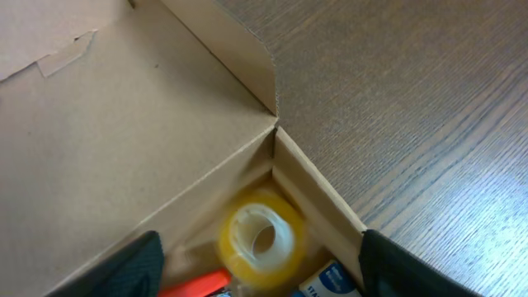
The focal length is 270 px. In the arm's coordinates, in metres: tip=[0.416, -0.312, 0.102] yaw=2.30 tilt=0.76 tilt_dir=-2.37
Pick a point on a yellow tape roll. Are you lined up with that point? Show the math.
Yellow tape roll: at (265, 268)
Where the gripper would land if it went straight down: (268, 238)
Offset right in the image ≈ -0.002 m
Offset up in the image ≈ -0.021 m
Image right, in the arm's axes = (cos(yaw), sin(yaw)) = (cos(2.30), sin(2.30)) = (-0.666, 0.746)
Image up, in the arm's axes = (-sin(yaw), cos(yaw)) = (-0.746, -0.666)
Move = offset right × image right + offset up × image up = -0.002 × (-0.666, 0.746) + (-0.021) × (-0.746, -0.666) = (0.017, 0.012) m
Goal = tip + move = (0.416, -0.312) + (0.017, 0.012) = (0.433, -0.300) m
Distance to move = √(0.017² + 0.012²) = 0.021 m
Lined up (within 0.02 m)? 0.021 ≥ 0.02, so no
